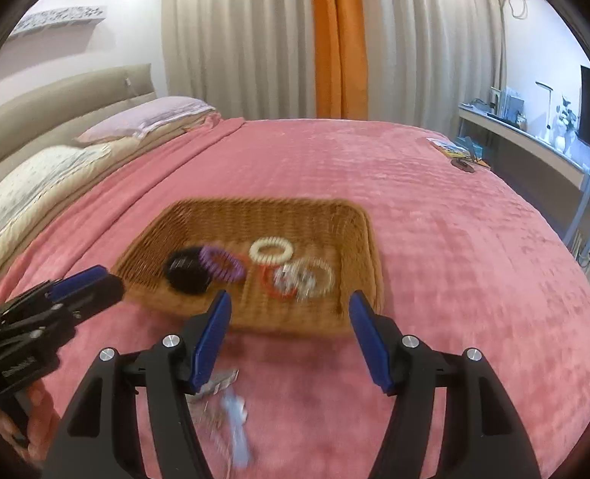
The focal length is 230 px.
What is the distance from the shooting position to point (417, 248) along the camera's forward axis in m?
0.309

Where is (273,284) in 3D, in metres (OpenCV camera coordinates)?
(-0.023, 0.049, 0.250)

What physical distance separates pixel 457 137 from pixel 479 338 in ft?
6.316

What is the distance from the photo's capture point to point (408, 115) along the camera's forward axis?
1588 millimetres

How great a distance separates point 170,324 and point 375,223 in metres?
0.328

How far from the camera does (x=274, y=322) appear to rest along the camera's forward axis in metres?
0.167

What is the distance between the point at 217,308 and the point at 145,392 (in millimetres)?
172

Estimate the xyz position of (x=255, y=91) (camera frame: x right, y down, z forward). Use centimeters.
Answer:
(-32.8, -123.7, 164.7)

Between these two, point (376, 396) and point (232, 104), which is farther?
point (232, 104)

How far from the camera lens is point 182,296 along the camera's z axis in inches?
9.52

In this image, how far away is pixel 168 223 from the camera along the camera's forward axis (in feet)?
1.009

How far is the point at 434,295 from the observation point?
0.241 meters

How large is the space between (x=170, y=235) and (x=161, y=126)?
796 mm

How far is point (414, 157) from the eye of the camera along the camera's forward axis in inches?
25.51

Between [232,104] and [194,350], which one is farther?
[232,104]

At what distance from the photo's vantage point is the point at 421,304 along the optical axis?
9.19 inches

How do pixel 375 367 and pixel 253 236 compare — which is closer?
pixel 375 367
